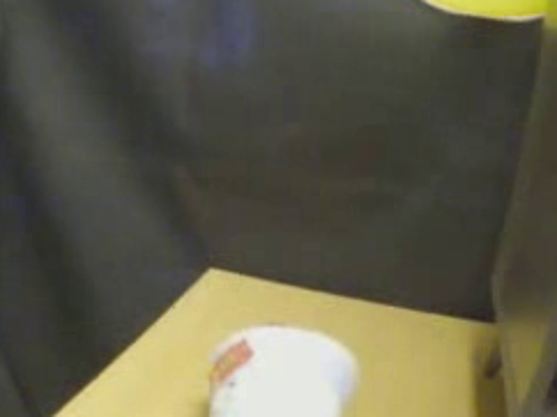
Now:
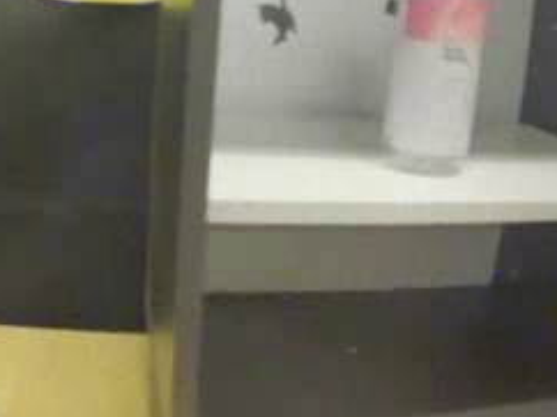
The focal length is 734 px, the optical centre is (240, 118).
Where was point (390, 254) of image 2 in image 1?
out of view
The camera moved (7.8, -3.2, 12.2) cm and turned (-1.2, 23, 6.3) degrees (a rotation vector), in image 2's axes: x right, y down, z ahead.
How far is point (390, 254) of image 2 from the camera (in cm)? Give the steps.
Match in image 1: out of view, so can't triangulate
Estimated depth ≈ 75.5 cm
